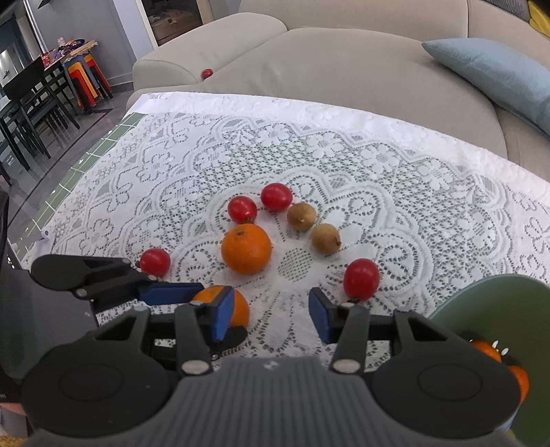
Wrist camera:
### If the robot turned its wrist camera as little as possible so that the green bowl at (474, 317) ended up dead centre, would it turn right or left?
right

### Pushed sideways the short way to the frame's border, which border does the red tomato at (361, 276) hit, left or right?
right

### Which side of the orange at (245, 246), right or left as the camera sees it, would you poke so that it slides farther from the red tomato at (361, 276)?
right

